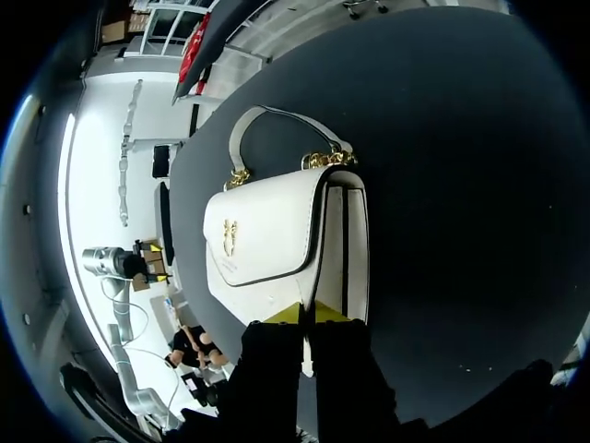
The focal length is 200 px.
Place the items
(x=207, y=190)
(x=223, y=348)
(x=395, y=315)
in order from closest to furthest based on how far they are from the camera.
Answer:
1. (x=395, y=315)
2. (x=207, y=190)
3. (x=223, y=348)

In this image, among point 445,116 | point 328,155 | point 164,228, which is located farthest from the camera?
point 164,228

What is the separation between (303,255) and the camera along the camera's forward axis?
104 mm

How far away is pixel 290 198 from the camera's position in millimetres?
113

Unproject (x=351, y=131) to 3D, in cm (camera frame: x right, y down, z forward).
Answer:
(3.6, -7.6, 13.7)

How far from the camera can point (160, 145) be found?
1.34 m

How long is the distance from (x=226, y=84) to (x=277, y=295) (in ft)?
8.88

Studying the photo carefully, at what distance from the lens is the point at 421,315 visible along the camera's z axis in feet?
0.37

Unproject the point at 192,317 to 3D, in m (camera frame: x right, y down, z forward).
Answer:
(-1.762, 1.383, 2.424)

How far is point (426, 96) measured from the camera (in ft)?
0.30

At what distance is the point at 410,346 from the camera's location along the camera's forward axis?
4.68 inches

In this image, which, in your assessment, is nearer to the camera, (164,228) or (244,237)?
(244,237)

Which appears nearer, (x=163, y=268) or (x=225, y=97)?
(x=225, y=97)

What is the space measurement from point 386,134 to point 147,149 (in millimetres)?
2457

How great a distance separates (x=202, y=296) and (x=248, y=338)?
0.56 metres

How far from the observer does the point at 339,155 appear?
0.14 m

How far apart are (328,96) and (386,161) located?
0.08 m

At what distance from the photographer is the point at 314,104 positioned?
15.6cm

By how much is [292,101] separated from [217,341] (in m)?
0.66

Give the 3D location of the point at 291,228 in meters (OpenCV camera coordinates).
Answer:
(-0.008, 0.000, 0.110)

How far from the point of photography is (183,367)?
2731 mm

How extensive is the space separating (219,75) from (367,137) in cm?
315.0

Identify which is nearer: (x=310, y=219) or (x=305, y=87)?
(x=310, y=219)
